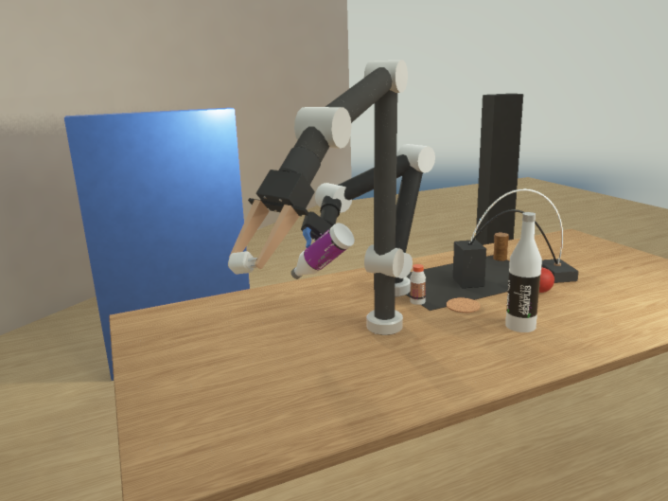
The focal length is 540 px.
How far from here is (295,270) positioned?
4.723ft

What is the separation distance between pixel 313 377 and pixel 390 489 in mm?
1069

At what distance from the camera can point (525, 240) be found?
51.12 inches

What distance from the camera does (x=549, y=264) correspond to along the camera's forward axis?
1.690 meters

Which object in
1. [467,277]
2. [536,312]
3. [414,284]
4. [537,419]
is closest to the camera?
[536,312]

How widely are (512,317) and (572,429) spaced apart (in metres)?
1.264

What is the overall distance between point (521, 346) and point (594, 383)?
5.368 feet

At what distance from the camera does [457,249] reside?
5.380 feet

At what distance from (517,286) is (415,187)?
0.414 metres

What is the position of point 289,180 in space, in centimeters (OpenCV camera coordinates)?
(-7.4, -11.6, 89.0)

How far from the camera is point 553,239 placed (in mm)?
2060

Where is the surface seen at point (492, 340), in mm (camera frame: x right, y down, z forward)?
(392, 222, 1319)

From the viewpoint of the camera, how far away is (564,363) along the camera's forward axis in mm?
1206

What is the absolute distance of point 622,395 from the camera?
2521mm

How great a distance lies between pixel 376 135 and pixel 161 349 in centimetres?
73.8

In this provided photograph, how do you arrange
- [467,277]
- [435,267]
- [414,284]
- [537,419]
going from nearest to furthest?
[414,284] < [467,277] < [435,267] < [537,419]

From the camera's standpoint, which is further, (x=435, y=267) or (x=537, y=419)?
(x=537, y=419)

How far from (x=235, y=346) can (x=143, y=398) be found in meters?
0.262

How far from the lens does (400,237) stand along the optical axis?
1.562 m

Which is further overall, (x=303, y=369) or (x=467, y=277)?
(x=467, y=277)

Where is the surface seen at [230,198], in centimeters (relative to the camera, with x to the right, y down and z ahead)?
(-53.7, -27.1, 279.8)

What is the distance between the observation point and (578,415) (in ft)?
7.856

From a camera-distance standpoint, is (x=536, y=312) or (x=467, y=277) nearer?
(x=536, y=312)
